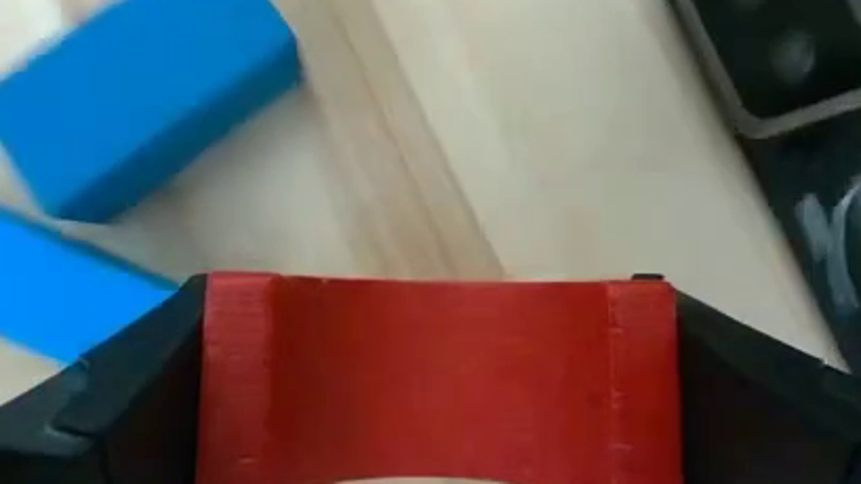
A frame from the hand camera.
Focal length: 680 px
Q1. What 3D move, in the hand's own frame, puts the fingertips on the blue block at (179, 62)?
A1. 0.048 meters left; 0.032 meters up; 0.040 meters forward

Q2. How distant is the red arched block at (493, 381) from the gripper fingertips?
A2. 0.022 meters

